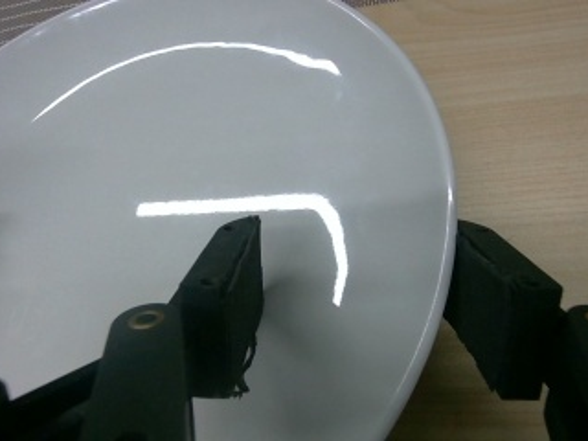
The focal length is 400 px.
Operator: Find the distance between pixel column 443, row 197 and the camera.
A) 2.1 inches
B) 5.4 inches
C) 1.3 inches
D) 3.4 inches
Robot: D
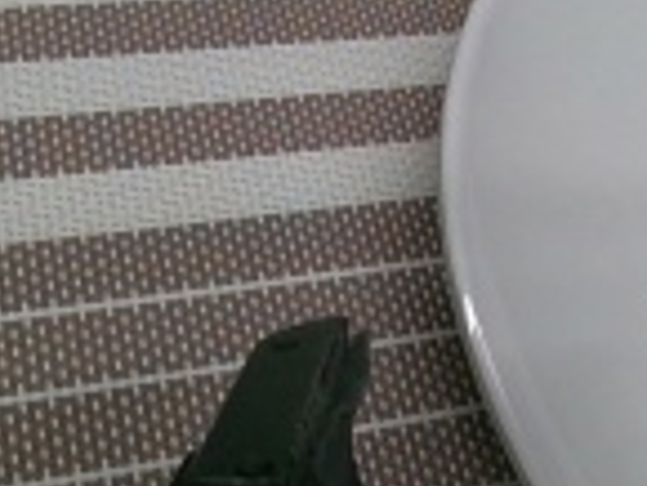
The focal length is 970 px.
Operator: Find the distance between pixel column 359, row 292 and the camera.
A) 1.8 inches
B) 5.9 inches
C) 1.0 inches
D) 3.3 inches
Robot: B
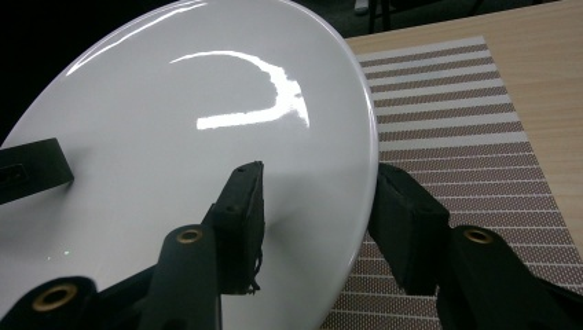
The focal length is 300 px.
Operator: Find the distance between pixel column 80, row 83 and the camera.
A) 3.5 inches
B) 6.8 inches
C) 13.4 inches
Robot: B
